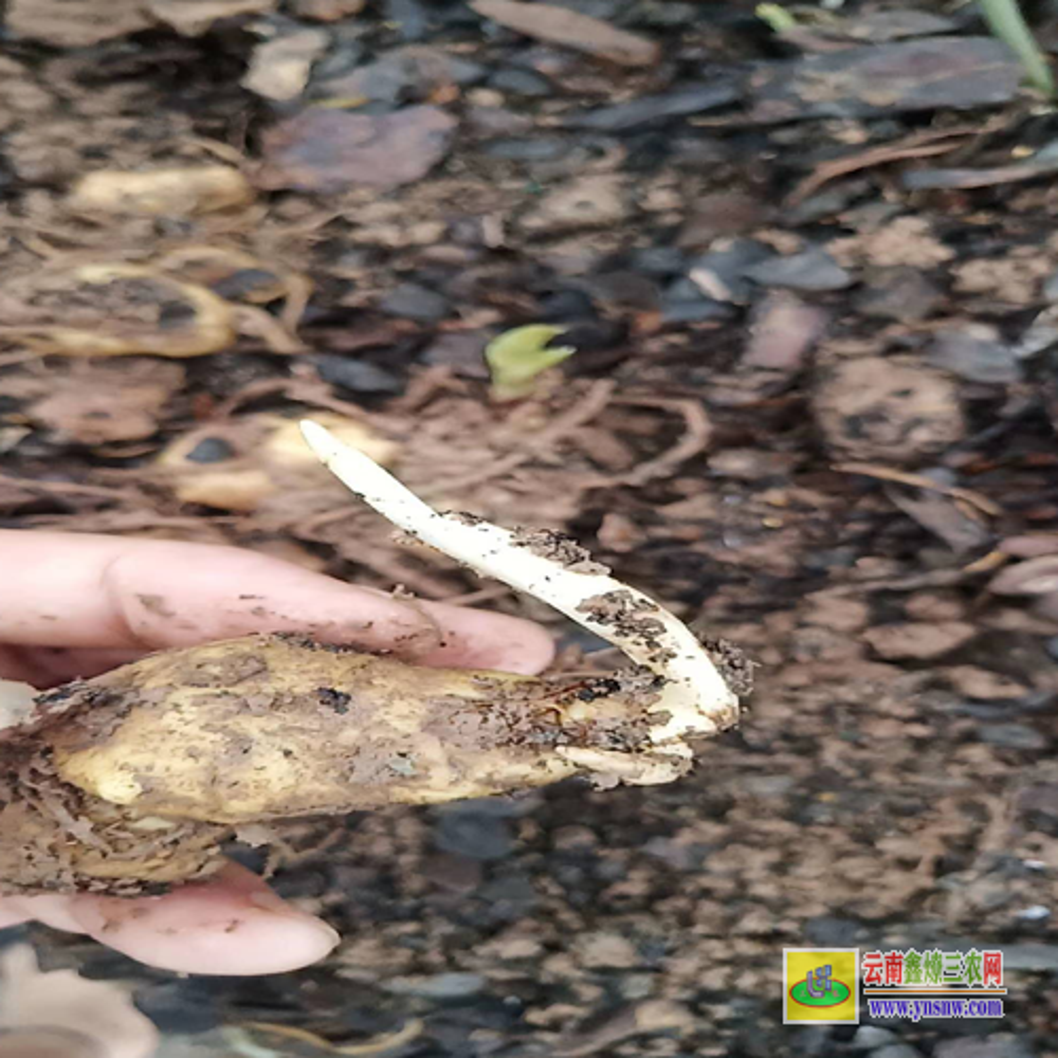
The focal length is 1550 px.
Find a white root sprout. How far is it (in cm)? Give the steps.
Location: (555, 589)
Endpoints: (301, 428), (737, 712)
Apparent size = sqrt((737 - 301)**2 + (712 - 428)**2) = 520 px
Actual size ~ 6.9 cm
Distance from the camera = focal length * actual size / apparent size = 1550 * 6.9 / 520 = 20.6 cm
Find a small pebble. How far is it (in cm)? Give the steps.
Location: (1012, 737)
Endpoints: (980, 731), (1046, 741)
Apparent size = sqrt((1046 - 980)**2 + (741 - 731)**2) = 67 px
Actual size ~ 1.0 cm
Distance from the camera = focal length * actual size / apparent size = 1550 * 1.0 / 67 = 23.1 cm
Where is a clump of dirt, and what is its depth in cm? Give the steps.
Location: (559, 551)
Endpoints: (515, 532), (608, 572)
Apparent size = sqrt((608 - 515)**2 + (572 - 532)**2) = 101 px
Actual size ~ 1.3 cm
Distance from the camera = focal length * actual size / apparent size = 1550 * 1.3 / 101 = 20.0 cm
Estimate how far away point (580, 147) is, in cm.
22.2
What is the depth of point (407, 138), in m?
0.22
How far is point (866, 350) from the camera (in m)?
0.22
